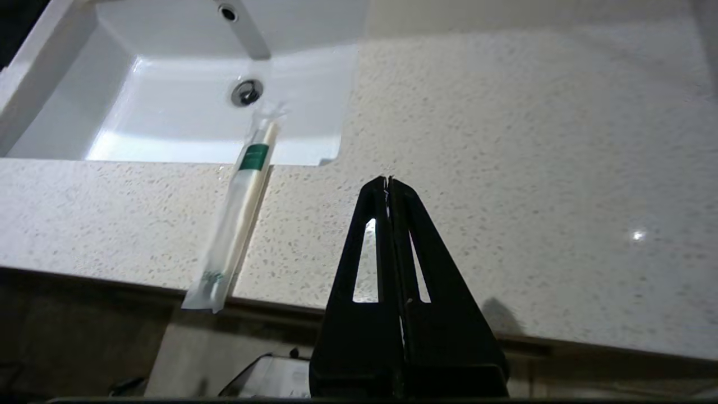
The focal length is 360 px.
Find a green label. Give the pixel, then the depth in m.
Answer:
[254, 157], 0.349 m

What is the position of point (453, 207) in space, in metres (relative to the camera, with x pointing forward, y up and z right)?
(0.297, -0.004, 0.077)

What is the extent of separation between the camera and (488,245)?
0.28 m

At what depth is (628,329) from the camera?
0.777 ft

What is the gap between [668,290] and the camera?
0.24 meters

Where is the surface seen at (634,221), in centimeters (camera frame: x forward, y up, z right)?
(26.2, -1.4, 20.0)

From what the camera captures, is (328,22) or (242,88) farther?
(242,88)

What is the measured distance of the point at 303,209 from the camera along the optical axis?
1.078 ft

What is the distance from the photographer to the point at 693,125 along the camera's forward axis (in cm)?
27.9

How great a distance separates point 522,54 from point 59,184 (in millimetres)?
525

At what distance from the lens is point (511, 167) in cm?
29.9

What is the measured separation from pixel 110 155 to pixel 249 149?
395 millimetres

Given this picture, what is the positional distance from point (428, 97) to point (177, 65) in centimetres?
54.7

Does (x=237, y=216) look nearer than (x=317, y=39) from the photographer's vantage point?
Yes

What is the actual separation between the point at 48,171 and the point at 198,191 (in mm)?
229

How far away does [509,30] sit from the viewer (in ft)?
1.17

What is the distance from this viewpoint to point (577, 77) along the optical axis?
318 millimetres

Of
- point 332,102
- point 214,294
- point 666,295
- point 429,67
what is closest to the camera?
point 666,295
